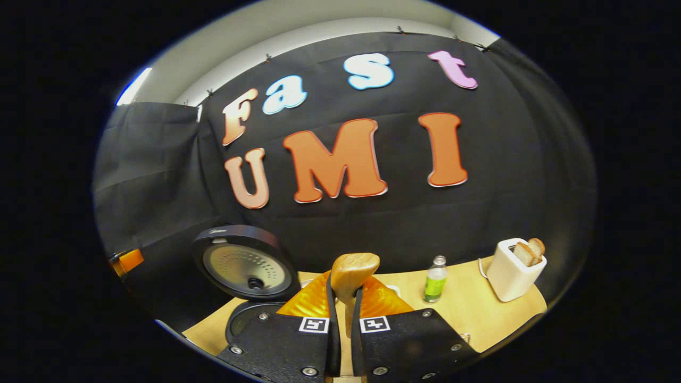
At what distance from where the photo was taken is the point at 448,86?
0.434 metres

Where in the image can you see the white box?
(511,268)

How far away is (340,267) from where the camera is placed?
10.7cm

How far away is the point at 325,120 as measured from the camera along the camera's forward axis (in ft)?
1.950

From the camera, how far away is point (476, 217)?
0.500 m

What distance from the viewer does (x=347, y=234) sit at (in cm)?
67.5

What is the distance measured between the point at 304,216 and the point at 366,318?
0.678 metres

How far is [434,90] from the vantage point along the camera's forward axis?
457mm

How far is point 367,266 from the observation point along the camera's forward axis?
10.6cm

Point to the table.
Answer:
(479,314)

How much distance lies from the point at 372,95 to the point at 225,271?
78.0cm

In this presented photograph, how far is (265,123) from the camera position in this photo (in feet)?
2.238

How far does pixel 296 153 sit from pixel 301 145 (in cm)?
4.8

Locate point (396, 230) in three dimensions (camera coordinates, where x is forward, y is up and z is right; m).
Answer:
(0.612, -0.150, 0.210)

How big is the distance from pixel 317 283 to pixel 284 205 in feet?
2.207

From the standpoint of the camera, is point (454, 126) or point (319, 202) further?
point (319, 202)

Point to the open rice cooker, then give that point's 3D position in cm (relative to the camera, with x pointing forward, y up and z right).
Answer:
(245, 263), at (32.3, -18.2, -22.6)

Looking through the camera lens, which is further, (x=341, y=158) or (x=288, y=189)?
(x=288, y=189)

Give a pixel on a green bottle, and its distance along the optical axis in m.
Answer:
(436,279), 0.340 m

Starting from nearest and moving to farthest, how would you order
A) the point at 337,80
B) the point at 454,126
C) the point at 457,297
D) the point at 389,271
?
the point at 457,297 → the point at 454,126 → the point at 337,80 → the point at 389,271

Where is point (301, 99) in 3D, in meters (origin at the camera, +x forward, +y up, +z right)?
(0.609, 0.470, -0.171)
